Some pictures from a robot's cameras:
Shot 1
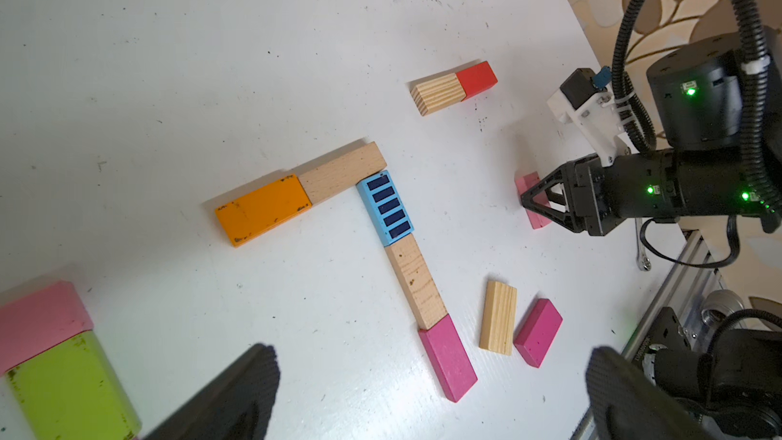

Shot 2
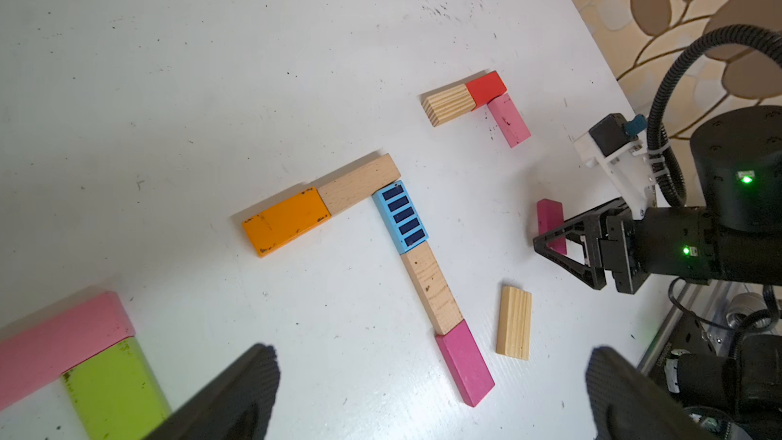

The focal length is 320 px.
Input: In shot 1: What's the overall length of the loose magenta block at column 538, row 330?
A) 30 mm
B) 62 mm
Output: B
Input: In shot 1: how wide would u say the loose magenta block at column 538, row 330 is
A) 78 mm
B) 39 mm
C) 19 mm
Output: B
